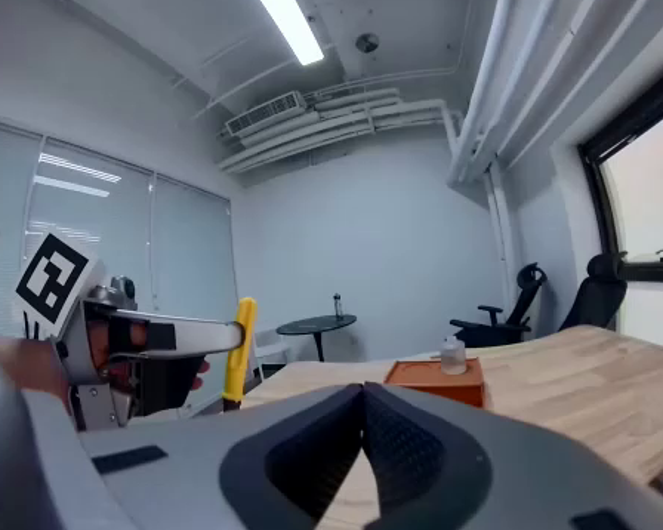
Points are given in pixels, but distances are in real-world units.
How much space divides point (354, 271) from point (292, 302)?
0.862 m

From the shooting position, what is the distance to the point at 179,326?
0.503 feet

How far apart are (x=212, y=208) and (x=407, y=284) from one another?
8.060 ft

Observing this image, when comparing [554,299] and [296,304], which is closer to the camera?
[554,299]

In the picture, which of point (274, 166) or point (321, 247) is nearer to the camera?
point (321, 247)

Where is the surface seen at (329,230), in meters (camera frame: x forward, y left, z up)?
(2.609, 0.029, 0.408)

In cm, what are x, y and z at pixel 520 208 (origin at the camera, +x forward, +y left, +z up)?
(157.7, -168.4, 54.0)

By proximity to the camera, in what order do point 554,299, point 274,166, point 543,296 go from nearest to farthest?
point 554,299, point 543,296, point 274,166

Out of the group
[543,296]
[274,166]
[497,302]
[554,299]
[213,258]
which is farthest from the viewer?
[274,166]

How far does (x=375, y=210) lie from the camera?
244.7cm

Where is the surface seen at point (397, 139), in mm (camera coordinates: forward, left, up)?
(2410, -754, 1510)

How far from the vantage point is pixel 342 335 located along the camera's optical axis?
2.516 meters

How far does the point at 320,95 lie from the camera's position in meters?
2.187

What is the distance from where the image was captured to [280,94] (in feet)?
7.842

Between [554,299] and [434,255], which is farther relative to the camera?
[434,255]

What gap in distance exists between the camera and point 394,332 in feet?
7.624

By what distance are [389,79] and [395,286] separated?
222.7cm

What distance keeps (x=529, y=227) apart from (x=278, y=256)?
105.90 inches

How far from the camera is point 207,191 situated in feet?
8.180

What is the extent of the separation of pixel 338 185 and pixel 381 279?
4.007 ft

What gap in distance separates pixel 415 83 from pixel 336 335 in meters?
3.172

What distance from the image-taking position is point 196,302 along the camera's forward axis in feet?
7.290

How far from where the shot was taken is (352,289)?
8.156 ft
